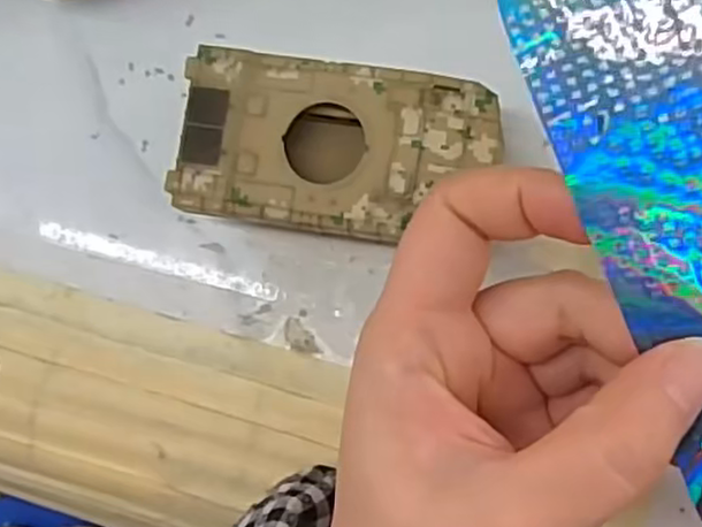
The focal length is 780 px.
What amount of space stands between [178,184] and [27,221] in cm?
7.1

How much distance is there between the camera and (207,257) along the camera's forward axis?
0.266 m

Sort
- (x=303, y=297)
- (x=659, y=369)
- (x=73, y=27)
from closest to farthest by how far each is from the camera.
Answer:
(x=659, y=369)
(x=303, y=297)
(x=73, y=27)

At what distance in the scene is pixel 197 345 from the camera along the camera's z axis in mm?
262

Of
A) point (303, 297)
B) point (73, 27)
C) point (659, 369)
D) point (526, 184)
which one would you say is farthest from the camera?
point (73, 27)

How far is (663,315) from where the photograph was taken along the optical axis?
158 mm

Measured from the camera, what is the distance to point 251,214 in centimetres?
24.1

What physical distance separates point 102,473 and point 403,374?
131 mm

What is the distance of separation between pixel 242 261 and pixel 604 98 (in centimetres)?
14.1

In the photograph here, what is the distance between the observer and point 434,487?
0.538 ft

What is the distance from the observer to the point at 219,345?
0.854 feet

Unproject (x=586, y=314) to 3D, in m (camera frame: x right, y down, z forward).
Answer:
(0.056, 0.012, 0.177)

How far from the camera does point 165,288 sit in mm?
268

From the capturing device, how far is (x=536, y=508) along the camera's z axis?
0.486 feet

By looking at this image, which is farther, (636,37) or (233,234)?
(233,234)

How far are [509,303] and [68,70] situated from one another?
0.183 m

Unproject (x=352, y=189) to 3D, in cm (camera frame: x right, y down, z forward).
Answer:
(0.2, -2.1, 23.5)

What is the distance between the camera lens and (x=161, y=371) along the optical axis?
0.853ft

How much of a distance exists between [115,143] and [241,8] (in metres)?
0.063

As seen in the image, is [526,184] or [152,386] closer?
[526,184]

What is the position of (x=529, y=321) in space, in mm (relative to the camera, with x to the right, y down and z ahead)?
(43, 14, 182)

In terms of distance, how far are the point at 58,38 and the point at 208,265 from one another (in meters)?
0.096
